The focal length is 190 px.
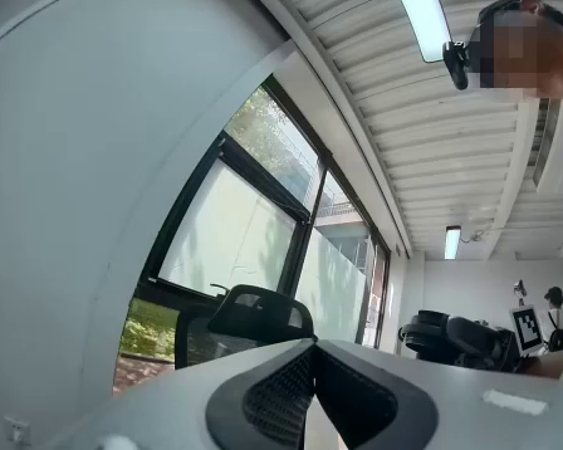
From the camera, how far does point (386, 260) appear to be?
3.06 m

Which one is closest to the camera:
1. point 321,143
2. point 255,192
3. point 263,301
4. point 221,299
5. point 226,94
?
point 263,301

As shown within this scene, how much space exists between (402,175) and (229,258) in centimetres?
220.5

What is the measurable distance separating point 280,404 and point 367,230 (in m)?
2.83

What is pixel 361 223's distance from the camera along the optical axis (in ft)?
8.10

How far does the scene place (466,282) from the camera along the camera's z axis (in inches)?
94.97

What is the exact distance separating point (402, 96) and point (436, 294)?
3.31 meters

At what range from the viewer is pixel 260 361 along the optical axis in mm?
74

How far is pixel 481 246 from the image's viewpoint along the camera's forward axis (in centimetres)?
226.1

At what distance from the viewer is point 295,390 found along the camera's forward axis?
0.07 meters

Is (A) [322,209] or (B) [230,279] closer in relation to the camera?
(B) [230,279]

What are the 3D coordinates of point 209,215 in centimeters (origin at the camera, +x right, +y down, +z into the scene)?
(-39.5, -5.5, 103.0)

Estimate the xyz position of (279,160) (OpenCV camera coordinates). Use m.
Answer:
(-0.020, -0.494, 1.434)

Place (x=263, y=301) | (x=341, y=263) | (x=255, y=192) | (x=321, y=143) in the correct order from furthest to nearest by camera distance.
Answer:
1. (x=341, y=263)
2. (x=321, y=143)
3. (x=255, y=192)
4. (x=263, y=301)

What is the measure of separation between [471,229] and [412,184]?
1.56 meters

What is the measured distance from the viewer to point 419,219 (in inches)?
101.61

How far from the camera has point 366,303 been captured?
7.654 ft

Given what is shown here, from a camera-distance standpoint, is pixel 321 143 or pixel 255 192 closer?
pixel 255 192

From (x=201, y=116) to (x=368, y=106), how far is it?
1.56 m

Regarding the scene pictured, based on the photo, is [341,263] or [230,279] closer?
[230,279]

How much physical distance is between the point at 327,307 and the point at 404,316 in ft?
6.67

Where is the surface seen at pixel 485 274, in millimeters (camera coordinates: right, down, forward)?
(3776, 836, 2250)

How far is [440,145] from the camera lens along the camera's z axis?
151.9 centimetres
